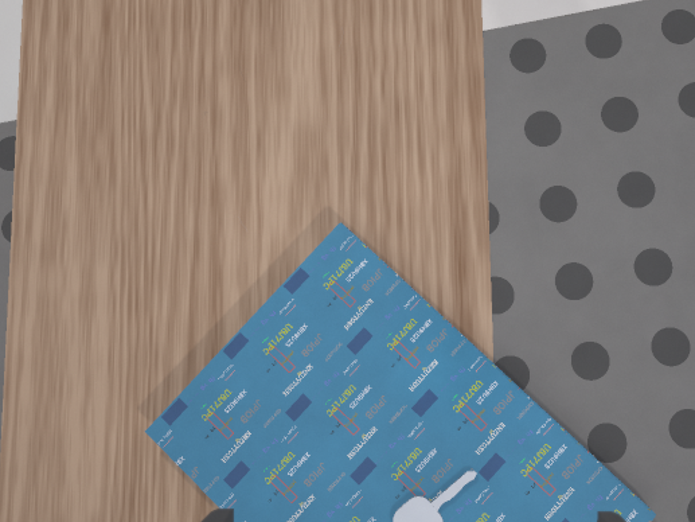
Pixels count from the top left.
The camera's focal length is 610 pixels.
From where this photo was taken, how far away is the book at x=382, y=433? Measure in metres.
Approximately 0.350 m
For this image, determine the depth of the key at x=425, y=514. Measure in metres.
Approximately 0.339 m
Determine whether pixel x=428, y=178 is located at a distance greater than 0.5 m from the camera.
Nope
Depth of pixel x=381, y=154 from the viewer? Measure in metres.
Approximately 0.377 m
